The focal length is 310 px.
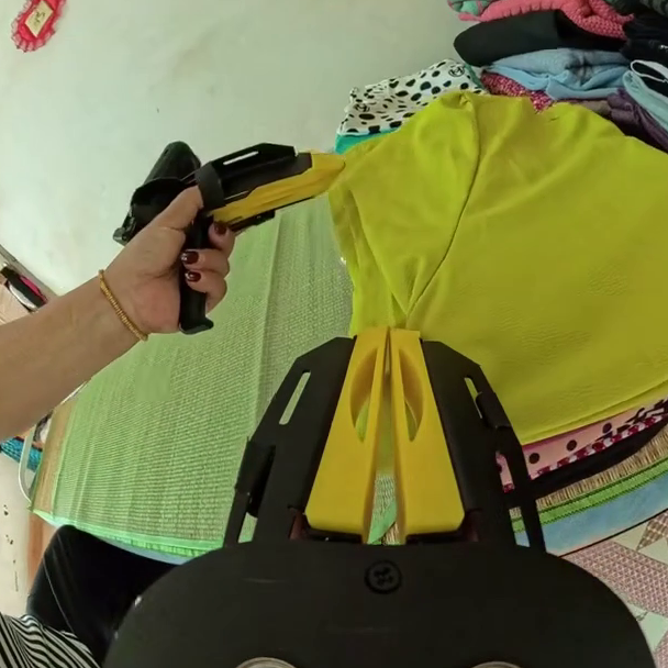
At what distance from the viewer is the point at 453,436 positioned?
7.3 cm

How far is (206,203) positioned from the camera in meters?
0.236

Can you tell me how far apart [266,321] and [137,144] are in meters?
0.828

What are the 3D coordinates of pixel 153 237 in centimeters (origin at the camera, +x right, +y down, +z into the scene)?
(-14.1, -7.3, 21.3)

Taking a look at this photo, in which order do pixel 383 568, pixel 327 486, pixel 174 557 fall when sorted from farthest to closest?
1. pixel 174 557
2. pixel 327 486
3. pixel 383 568

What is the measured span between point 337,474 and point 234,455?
0.397 metres

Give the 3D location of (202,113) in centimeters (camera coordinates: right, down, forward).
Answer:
(-41.5, -64.4, 74.7)

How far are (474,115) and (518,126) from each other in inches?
1.75

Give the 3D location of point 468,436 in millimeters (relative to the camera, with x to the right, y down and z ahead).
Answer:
(34, 27, 72)

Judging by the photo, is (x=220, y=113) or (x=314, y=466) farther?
(x=220, y=113)

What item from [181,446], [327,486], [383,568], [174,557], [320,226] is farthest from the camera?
[320,226]

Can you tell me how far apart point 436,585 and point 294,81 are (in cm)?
100.0

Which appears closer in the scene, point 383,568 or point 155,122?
point 383,568

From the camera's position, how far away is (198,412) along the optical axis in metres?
0.503

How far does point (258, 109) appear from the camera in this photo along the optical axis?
0.754 m

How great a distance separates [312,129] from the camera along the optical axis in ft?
2.651

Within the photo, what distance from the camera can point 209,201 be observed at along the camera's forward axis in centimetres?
23.6

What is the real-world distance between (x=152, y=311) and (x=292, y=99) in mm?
824

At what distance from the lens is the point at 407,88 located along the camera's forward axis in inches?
21.84

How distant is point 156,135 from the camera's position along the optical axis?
30.66 inches

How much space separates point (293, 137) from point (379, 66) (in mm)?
327

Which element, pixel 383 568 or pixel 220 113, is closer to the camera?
pixel 383 568

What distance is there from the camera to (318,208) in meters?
0.687
